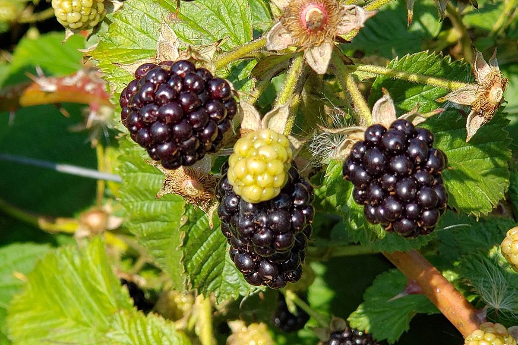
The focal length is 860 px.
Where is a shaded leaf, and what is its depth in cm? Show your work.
Location: (210, 259)
Edges: (186, 208), (230, 299)
Span in pixels = sqrt((230 - 186)^2 + (299 - 208)^2) = 101 px
Real span ≈ 2.3 cm
Depth = focal length * real span / span in pixels = 860 * 2.3 / 101 = 19.6 cm
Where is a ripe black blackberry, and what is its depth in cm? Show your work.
Location: (267, 230)
Edges: (273, 288), (292, 166)
Span in pixels = sqrt((292 - 273)^2 + (288 - 166)^2) = 123 px
Real span ≈ 2.1 cm
Depth = focal length * real span / span in pixels = 860 * 2.1 / 123 = 14.7 cm
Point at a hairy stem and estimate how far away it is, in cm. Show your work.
Location: (411, 77)
Edges: (355, 67), (471, 84)
Span in pixels = sqrt((471 - 355)^2 + (84 - 67)^2) = 117 px
Real span ≈ 2.3 cm
Depth = focal length * real span / span in pixels = 860 * 2.3 / 117 = 16.9 cm
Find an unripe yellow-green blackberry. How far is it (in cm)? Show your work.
Location: (259, 165)
Edges: (245, 200), (273, 131)
Span in pixels = sqrt((273 - 245)^2 + (200 - 131)^2) = 74 px
Real span ≈ 1.3 cm
Depth = focal length * real span / span in pixels = 860 * 1.3 / 74 = 15.1 cm
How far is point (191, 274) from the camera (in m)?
0.194
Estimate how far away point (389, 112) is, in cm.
15.5
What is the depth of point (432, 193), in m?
0.144
